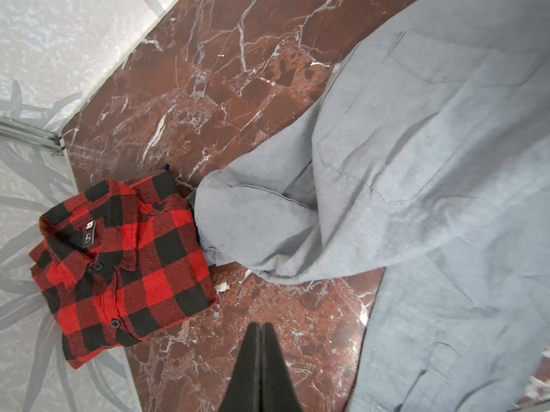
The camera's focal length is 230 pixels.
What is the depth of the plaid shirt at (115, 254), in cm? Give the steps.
Real size ~ 21.7 cm
Opposite edges: (88, 189), (150, 335)
Apparent size = sqrt((150 - 88)**2 + (335 - 189)**2) = 159 px
Distance = focal length * real size / apparent size = 230 * 21.7 / 159 = 31.4 cm
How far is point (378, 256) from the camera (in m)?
0.237
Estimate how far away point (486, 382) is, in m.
0.235
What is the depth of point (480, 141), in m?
0.219
